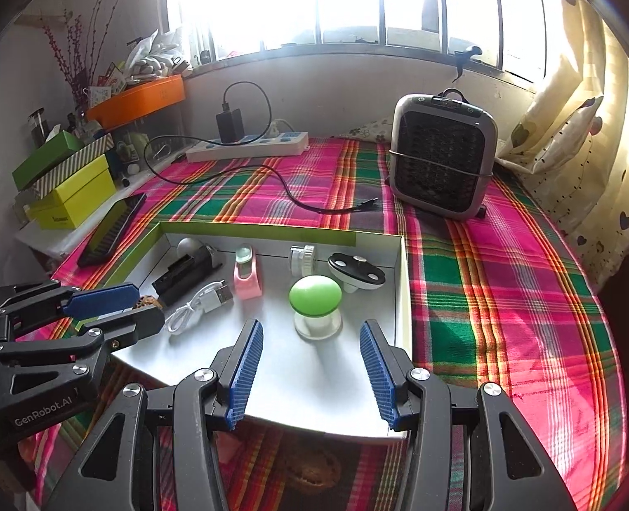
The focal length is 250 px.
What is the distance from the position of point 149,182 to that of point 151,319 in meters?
0.428

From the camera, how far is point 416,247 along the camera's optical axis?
9.10 inches

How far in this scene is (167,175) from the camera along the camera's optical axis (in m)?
0.434

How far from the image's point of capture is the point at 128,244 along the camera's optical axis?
0.885 feet

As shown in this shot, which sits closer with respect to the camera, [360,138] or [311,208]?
[311,208]

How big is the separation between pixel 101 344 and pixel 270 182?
30.2cm

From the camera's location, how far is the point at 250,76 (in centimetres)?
47.9

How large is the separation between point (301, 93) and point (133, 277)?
50.3 cm

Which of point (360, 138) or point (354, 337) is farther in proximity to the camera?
point (360, 138)

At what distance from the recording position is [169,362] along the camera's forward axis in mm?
151

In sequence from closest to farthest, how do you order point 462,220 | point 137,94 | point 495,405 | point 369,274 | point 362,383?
1. point 495,405
2. point 362,383
3. point 369,274
4. point 462,220
5. point 137,94

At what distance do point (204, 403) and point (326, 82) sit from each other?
58.3 centimetres

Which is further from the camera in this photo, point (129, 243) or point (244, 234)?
point (129, 243)

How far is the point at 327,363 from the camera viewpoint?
15.2 centimetres

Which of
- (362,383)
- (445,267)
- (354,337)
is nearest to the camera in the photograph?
(362,383)

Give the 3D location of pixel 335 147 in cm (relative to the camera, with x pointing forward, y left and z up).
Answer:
(45.0, -4.0, 20.4)

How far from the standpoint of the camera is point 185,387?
0.067 meters

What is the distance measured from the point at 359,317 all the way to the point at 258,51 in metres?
0.609

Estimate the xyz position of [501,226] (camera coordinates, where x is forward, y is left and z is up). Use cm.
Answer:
(25.4, -23.4, 3.8)

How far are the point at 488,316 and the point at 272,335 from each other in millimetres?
170

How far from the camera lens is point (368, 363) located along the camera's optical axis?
10.1 centimetres

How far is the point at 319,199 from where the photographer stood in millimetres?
304

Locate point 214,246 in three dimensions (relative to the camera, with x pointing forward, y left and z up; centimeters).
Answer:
(23.3, 9.7, 0.9)
